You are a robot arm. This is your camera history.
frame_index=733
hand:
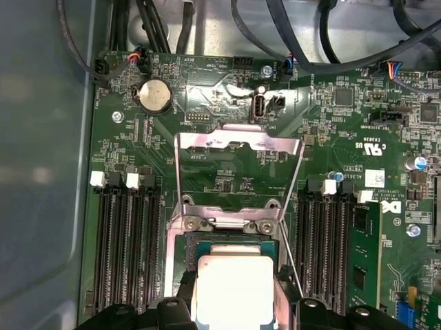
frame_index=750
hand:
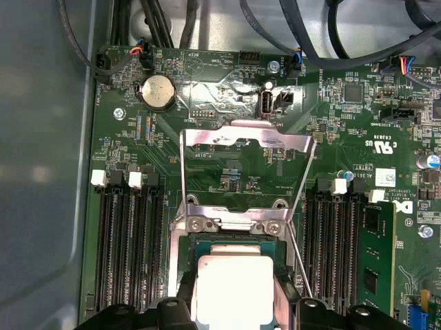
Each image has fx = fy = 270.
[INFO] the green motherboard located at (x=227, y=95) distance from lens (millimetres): 173
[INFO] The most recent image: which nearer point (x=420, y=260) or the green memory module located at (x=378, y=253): green memory module located at (x=378, y=253)
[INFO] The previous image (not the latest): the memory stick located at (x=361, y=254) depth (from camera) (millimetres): 159
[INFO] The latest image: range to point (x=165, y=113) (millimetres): 172
